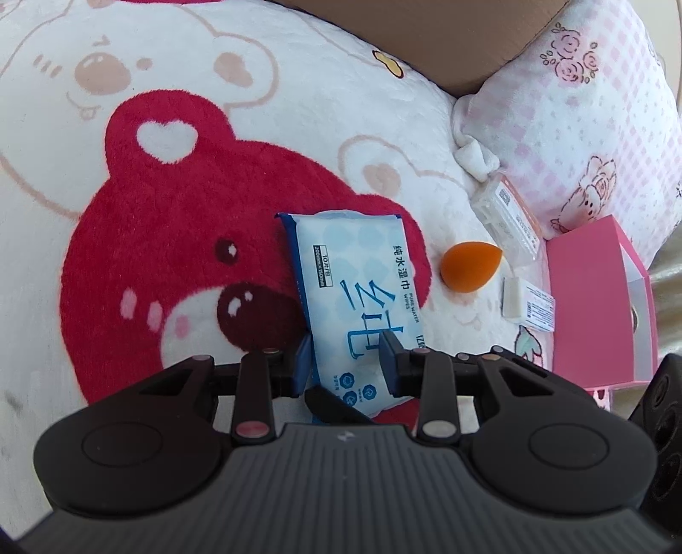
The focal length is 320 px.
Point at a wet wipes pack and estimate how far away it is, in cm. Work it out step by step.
Location: (351, 258)
Edges: (338, 211), (381, 409)
Apparent size = √((381 - 338)² + (409 - 211)²) = 203 px
True size ≈ 11.3 cm
Distance from the camera = focal length × true size / apparent size = 320 × 11.3 / 203 = 17.8 cm
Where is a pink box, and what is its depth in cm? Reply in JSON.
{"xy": [605, 331], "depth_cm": 25.9}
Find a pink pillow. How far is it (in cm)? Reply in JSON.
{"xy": [579, 120], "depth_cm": 26.5}
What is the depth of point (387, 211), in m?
0.23
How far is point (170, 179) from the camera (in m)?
0.15
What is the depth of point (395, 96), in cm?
27.0
